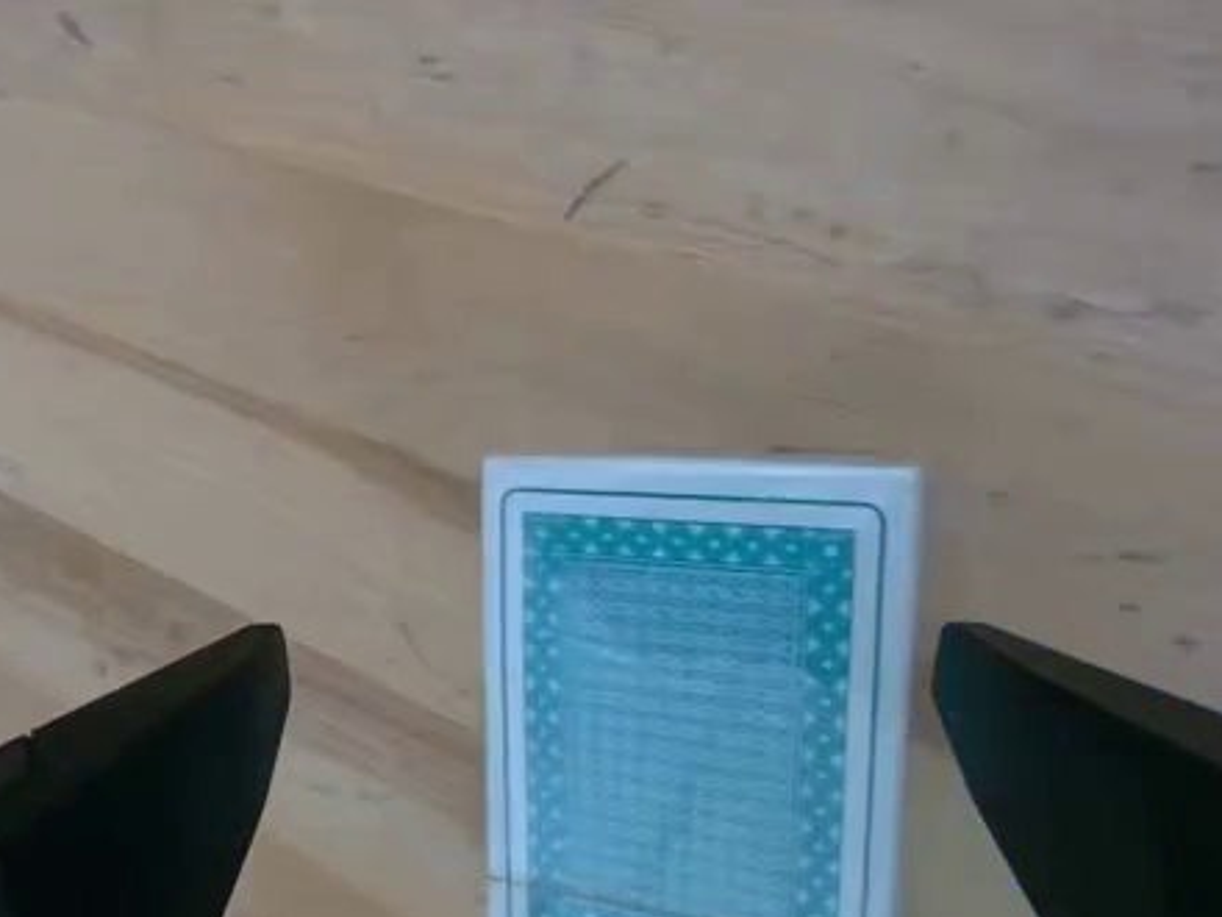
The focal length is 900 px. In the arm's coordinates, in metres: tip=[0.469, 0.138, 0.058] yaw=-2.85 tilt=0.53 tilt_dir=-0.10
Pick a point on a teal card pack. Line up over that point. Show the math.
Teal card pack: pixel (701, 582)
Spot straight below the gripper: (684, 601)
Error right in the image ≈ 0.003 m
Error up in the image ≈ 0.002 m
Image right, in the arm's axes = (cos(yaw), sin(yaw)) = (cos(-2.85), sin(-2.85)) = (-0.958, -0.287)
Image up, in the arm's axes = (-sin(yaw), cos(yaw)) = (0.287, -0.958)
Move = error right * image right + error up * image up = 0.003 * (-0.958, -0.287) + 0.002 * (0.287, -0.958) = (-0.002, -0.003) m
Target = tip + move = (0.469, 0.138) + (-0.002, -0.003) = (0.467, 0.135) m
Length of the move = sqrt((-0.002)^2 + (-0.003)^2) = 0.004 m
Lined up already (within 0.02 m)? 0.004 < 0.02, so yes
